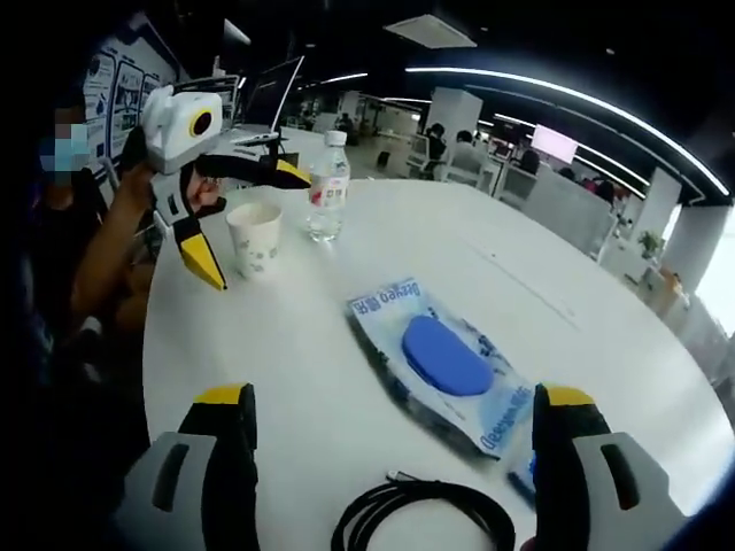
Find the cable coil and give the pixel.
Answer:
(425, 512)

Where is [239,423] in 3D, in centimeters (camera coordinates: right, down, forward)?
(-5.6, 5.3, 6.6)

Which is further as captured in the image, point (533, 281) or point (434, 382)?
point (533, 281)

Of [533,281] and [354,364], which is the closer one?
[354,364]

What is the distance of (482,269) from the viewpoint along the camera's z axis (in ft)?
1.390

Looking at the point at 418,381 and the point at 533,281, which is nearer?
the point at 418,381

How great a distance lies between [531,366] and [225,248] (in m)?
0.472

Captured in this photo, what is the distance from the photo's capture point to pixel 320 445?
0.504 feet

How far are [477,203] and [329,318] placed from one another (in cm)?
74.3

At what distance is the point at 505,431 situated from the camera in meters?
0.170

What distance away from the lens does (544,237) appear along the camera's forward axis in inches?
28.36

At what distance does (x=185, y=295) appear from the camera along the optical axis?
23.0 centimetres

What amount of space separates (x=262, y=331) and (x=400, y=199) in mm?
532

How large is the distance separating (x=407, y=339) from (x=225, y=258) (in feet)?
0.936

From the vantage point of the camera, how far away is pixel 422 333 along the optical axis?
25.4cm

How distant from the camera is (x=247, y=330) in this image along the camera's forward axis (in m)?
0.223

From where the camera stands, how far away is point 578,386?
0.235m

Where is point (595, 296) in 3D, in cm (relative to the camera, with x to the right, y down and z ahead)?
(52.0, 4.0, 45.7)
